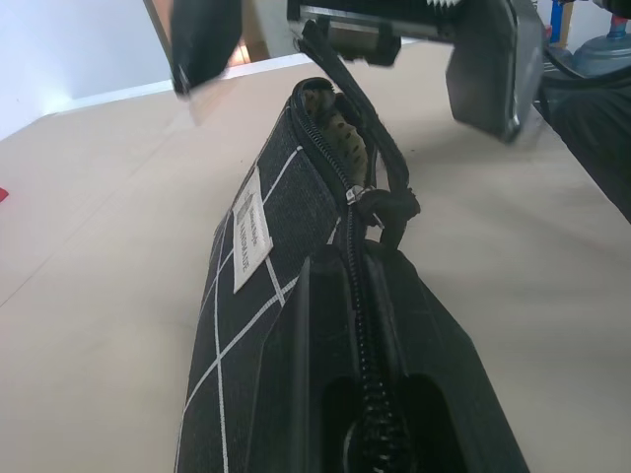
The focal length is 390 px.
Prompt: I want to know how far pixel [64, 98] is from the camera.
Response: Its depth is about 84.7 centimetres.

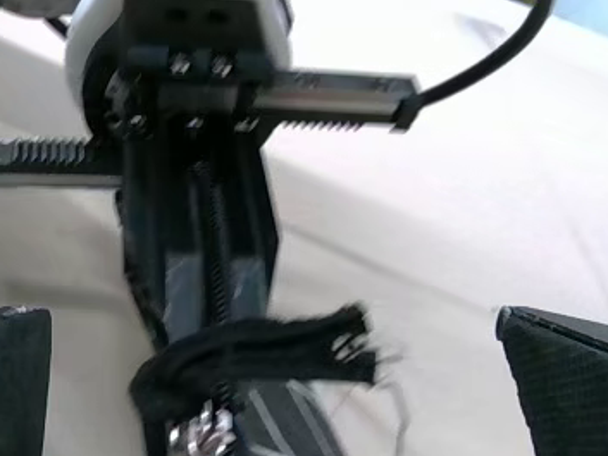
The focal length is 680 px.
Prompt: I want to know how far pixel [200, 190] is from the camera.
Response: Its depth is about 16.1 centimetres.

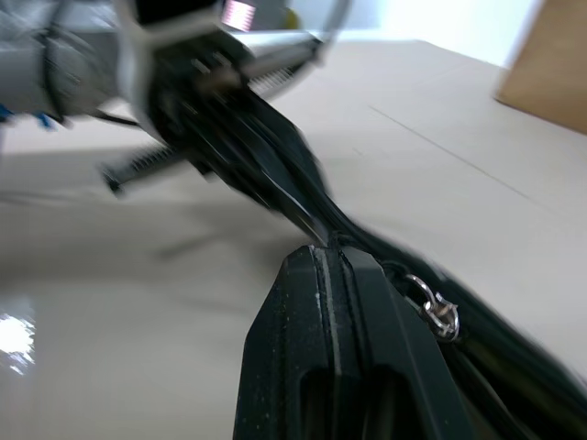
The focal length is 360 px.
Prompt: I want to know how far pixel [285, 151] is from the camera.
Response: Its depth is about 14.4 centimetres.

